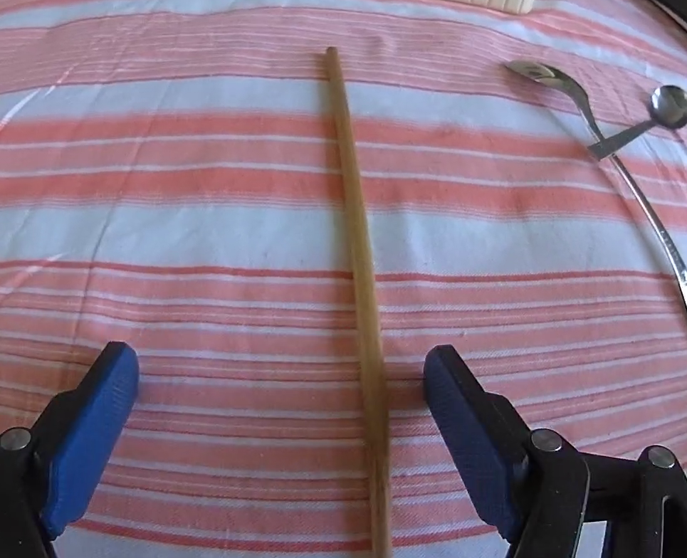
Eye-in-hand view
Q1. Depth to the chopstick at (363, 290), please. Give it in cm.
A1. 13.7 centimetres from the camera.

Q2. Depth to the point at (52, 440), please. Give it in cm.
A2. 6.5 centimetres from the camera.

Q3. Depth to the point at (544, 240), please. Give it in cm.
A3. 15.9 centimetres from the camera.

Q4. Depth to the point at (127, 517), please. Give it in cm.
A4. 9.0 centimetres from the camera.

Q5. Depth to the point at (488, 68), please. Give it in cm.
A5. 22.3 centimetres from the camera.

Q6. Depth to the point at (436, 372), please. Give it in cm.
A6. 11.0 centimetres from the camera.

